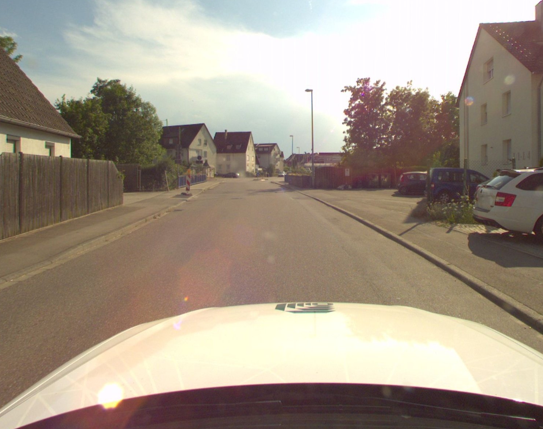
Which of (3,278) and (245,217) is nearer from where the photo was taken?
(3,278)

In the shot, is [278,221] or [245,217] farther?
[245,217]

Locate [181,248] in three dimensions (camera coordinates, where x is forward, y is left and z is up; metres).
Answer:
(8.12, 1.93, -0.70)

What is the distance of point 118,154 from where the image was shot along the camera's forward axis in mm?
34989

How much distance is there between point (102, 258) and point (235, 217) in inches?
227

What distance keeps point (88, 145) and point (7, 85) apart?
21.8 m

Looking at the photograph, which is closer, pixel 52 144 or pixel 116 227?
pixel 116 227

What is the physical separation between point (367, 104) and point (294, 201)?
2608cm

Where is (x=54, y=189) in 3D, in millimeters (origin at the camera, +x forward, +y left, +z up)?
(10003, 5767, 707)

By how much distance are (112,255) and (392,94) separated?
125ft

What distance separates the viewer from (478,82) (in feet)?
74.3

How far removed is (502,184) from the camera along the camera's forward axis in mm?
6653

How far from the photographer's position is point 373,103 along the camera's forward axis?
1524 inches

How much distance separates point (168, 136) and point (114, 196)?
68346 millimetres

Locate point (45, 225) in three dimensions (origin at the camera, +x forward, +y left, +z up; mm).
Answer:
(9615, 5682, -212)

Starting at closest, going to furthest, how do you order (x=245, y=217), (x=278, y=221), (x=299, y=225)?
(x=299, y=225) → (x=278, y=221) → (x=245, y=217)

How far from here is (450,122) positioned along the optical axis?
119ft

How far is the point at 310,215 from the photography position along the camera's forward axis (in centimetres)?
1275

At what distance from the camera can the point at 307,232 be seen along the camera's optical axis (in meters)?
9.25

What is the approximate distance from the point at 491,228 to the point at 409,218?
12.2ft

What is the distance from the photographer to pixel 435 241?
7.25 metres

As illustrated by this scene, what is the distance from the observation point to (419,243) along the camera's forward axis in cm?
720

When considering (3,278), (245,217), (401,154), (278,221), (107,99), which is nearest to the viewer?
(3,278)
